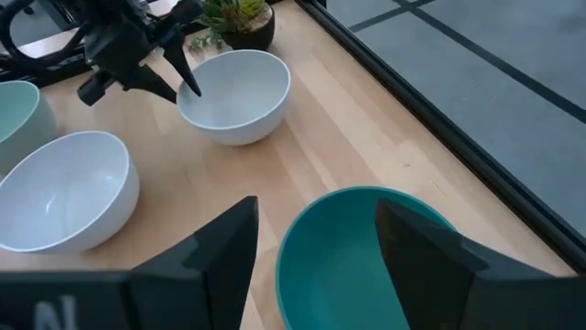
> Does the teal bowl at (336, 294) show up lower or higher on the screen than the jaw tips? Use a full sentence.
In the camera image, the teal bowl at (336, 294) appears lower than the jaw tips.
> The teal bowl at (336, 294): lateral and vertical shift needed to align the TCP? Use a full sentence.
Getting the TCP in line with the teal bowl at (336, 294) takes 3.1cm right and 15.6cm down.
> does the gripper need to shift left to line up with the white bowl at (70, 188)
yep
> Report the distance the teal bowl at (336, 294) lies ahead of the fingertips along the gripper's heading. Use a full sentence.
In the pointing direction, the distance still to close between the jaws and the teal bowl at (336, 294) is 11.9cm.
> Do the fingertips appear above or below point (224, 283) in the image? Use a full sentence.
The fingertips appear above point (224, 283) in the image.
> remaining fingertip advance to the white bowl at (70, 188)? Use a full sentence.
Along the tool axis, the white bowl at (70, 188) sits beyond the tool tip by 24.2cm.
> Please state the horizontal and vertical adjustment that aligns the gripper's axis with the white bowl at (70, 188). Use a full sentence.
The in-plane displacement from the gripper axis to the white bowl at (70, 188) amounts to 29.4cm left and 10.5cm down.
